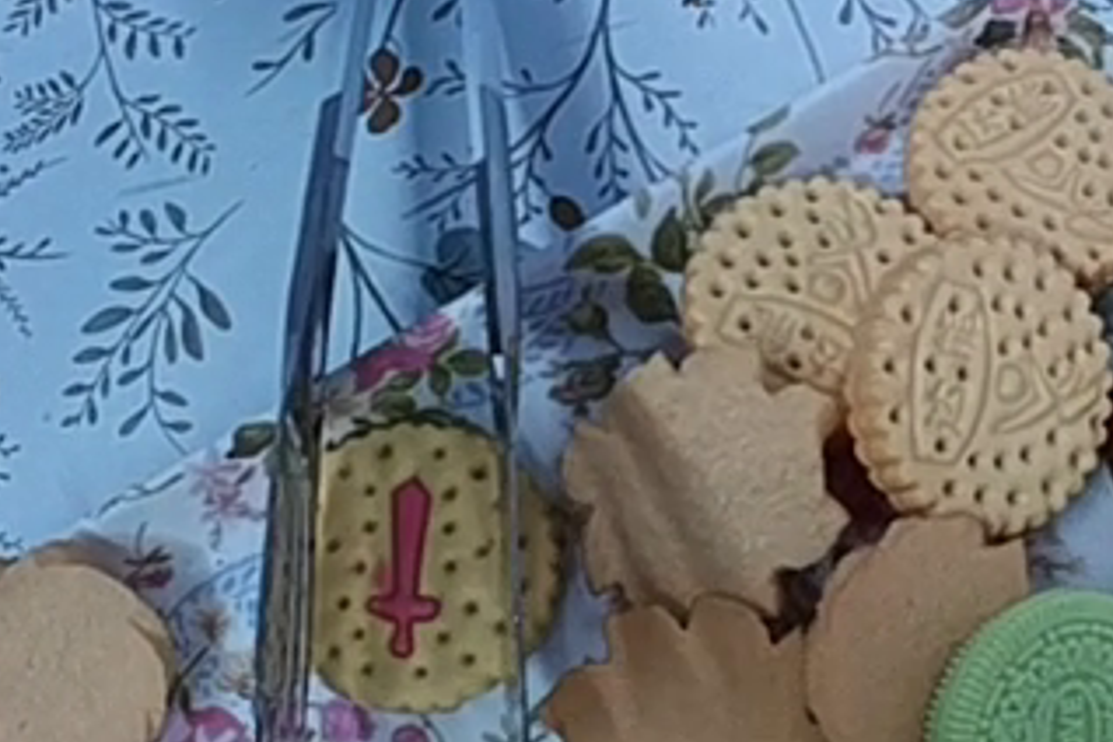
<question>I'm curious how wide the leaf-shaped cookie at pixel (694, 474) is. Use centimetres. No need to be exact.</question>
<answer>That'd be about 4 cm.</answer>
<question>What's the depth of the leaf-shaped cookie at pixel (694, 474) in this frame (centimetres)? No need to be exact.</question>
<answer>I'd estimate 17 cm.</answer>
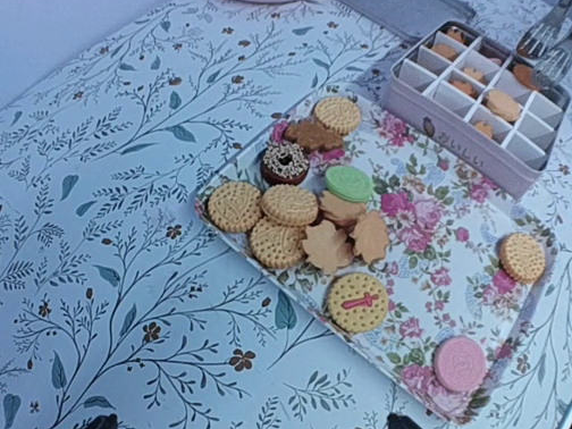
<question>What's the depth of the brown cookie at pixel (311, 135) in this frame (centimetres)? No need to be exact.</question>
<answer>I'd estimate 35 cm.</answer>
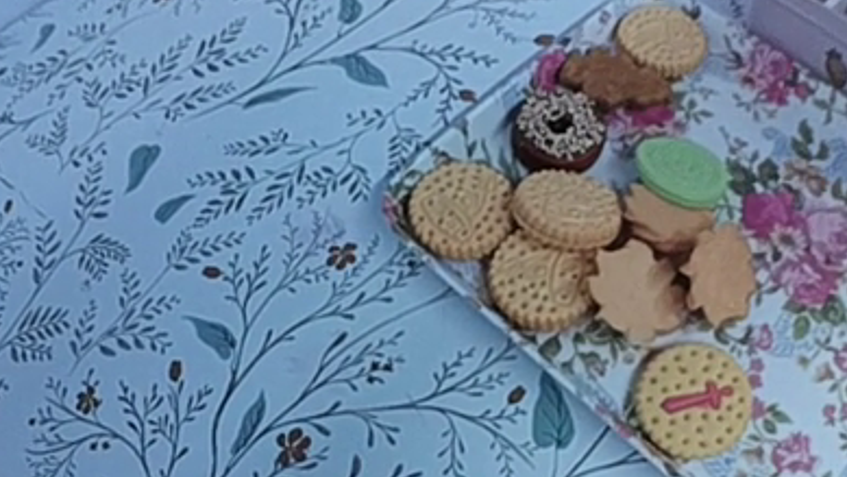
<question>What's the depth of the golden cookie at pixel (693, 397) in this frame (centimetres)? No need to be exact.</question>
<answer>I'd estimate 29 cm.</answer>
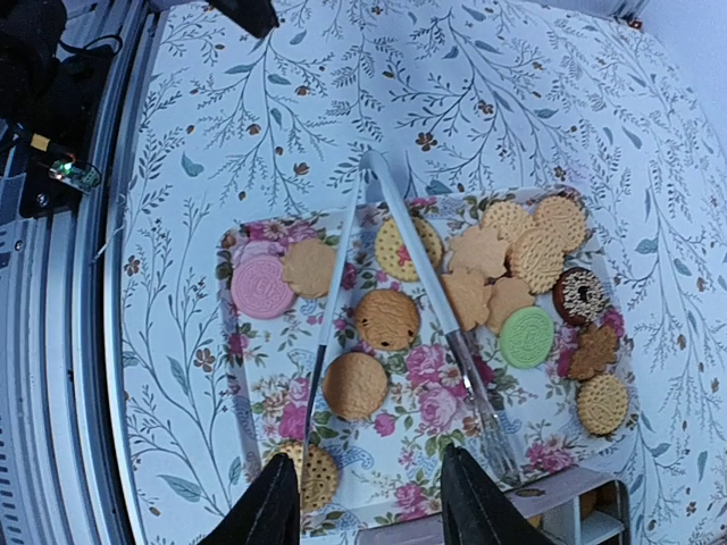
<question>What's the depth of the brown cookie at pixel (387, 317) in this frame (centimetres)? No need to be exact.</question>
<answer>I'd estimate 26 cm.</answer>
